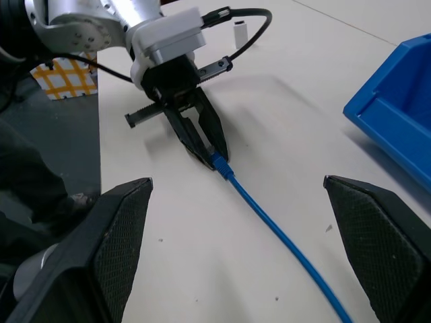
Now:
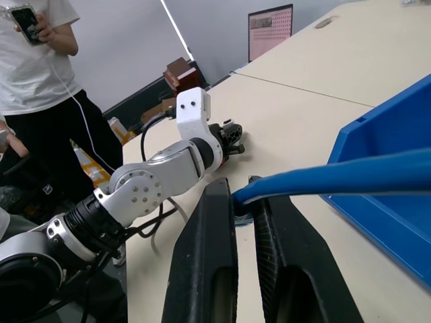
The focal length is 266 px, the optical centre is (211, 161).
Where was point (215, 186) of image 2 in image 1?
on the gripper
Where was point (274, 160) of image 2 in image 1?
[278, 81]
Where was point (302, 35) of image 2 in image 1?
out of view
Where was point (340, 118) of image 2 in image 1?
[355, 57]
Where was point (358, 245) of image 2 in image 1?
[360, 175]
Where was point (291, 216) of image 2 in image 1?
on the gripper
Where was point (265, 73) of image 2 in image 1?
out of view
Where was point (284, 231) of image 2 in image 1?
on the gripper
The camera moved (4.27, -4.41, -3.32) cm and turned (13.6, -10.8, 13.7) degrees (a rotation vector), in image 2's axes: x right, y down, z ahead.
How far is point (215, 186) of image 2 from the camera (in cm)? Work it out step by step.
Match in image 1: it moves with the camera, so can't triangulate
Depth ≈ 8.6 cm
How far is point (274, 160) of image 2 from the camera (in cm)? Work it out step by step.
Match in image 1: (278, 81)
Lens distortion: small
Without the rotation = (278, 81) rotated by (-13.6, 10.8, -13.7) degrees = (315, 124)
Shift in x = 315 − 274 = 41 px
Pixels from centre = 315 − 211 = 104 px
Depth = (focal length × move right − pixels from centre × move ahead) / shift = (266 × 4.27 − 104 × (-3.32)) / 41 = (1135.82 − (-345.28)) / 41 = 1481.1 / 41 = 36.1 cm
